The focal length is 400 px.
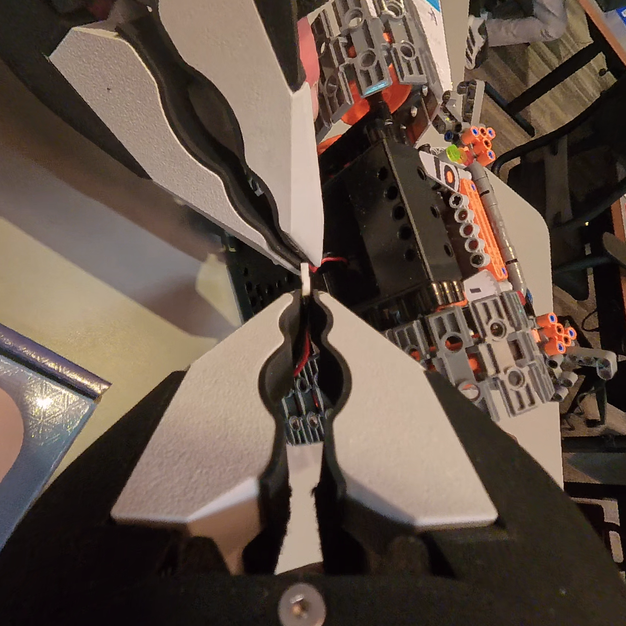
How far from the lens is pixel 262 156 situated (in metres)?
0.128

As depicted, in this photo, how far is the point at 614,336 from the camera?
1437 mm

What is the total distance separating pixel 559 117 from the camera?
3.469 metres

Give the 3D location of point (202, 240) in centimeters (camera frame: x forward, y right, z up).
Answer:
(22.9, -6.3, 4.1)

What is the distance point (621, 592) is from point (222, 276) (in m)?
0.207

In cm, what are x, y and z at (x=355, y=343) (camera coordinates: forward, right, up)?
(10.4, 1.1, -0.8)

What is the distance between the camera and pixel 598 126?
4.435 feet

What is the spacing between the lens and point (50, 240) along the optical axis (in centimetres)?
18.6

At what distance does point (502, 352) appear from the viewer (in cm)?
12.7

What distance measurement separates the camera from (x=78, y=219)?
195mm

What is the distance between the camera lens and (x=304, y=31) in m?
0.135

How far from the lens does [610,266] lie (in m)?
1.520

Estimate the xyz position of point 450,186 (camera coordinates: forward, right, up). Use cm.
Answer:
(20.5, 6.8, 6.2)
